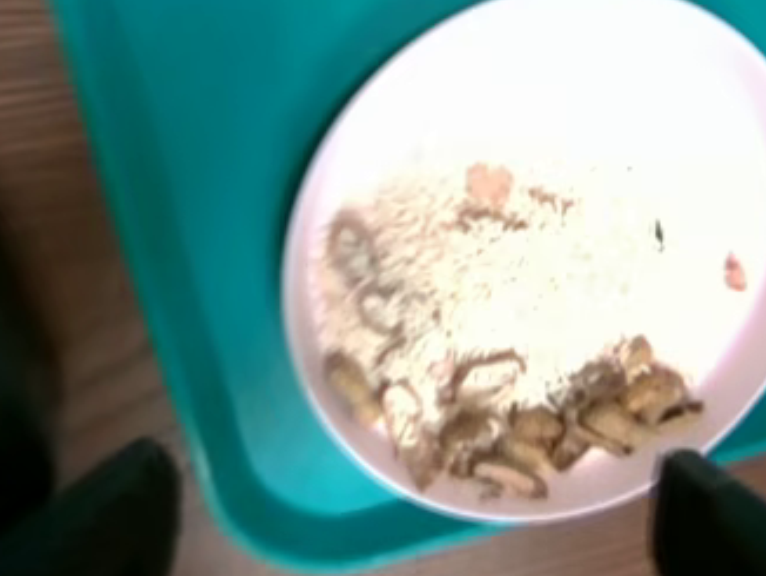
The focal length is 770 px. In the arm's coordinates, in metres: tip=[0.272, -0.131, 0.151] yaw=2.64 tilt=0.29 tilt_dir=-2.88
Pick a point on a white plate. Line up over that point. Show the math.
White plate: at (590, 69)
Spot straight below the gripper: (316, 202)
Gap right in the image ≈ 0.089 m
Gap up in the image ≈ 0.040 m
Image right, in the arm's axes = (cos(yaw), sin(yaw)) = (cos(2.64), sin(2.64)) = (-0.877, 0.481)
Image up, in the arm's axes = (-sin(yaw), cos(yaw)) = (-0.481, -0.877)
Move = gap right * image right + gap up * image up = 0.089 * (-0.877, 0.481) + 0.040 * (-0.481, -0.877) = (-0.097, 0.008) m
New position = tip + move = (0.272, -0.131) + (-0.097, 0.008) = (0.175, -0.123) m
Length of the move = sqrt((-0.097)^2 + 0.008^2) = 0.097 m
Lined up to begin with (within 0.02 m)? 0.097 >= 0.02, so no
